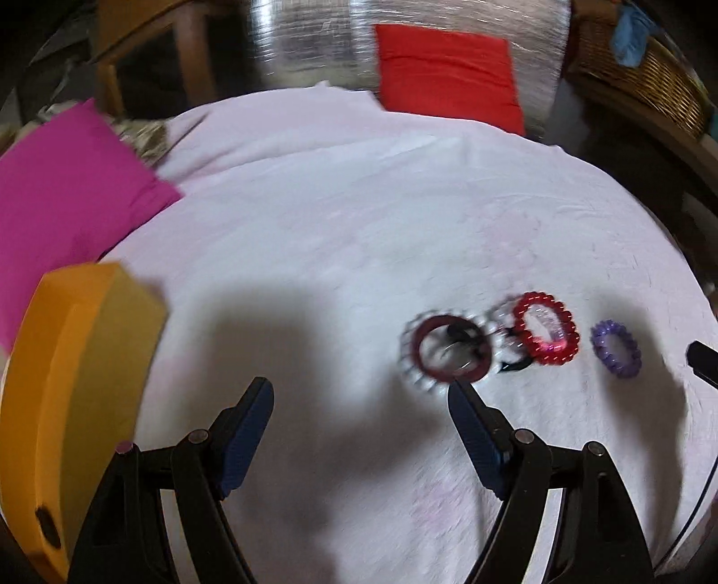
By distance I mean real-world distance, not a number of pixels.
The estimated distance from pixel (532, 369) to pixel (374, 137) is 396 millimeters.
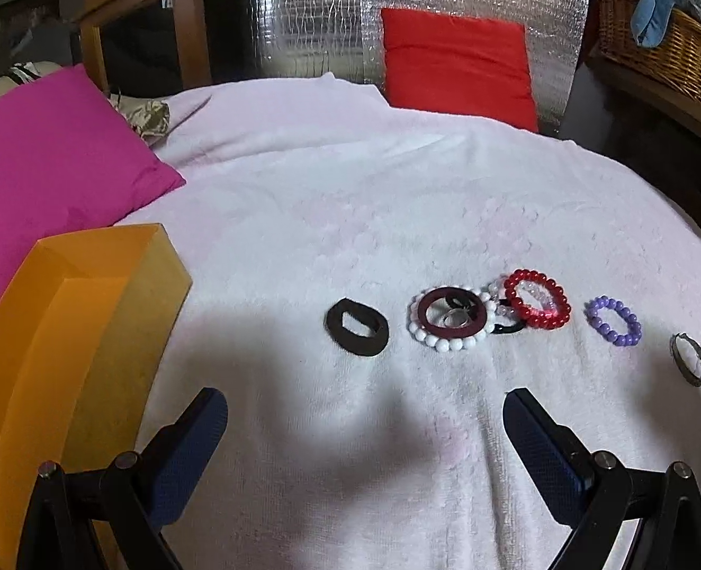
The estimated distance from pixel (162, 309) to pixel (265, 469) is 133 millimeters.
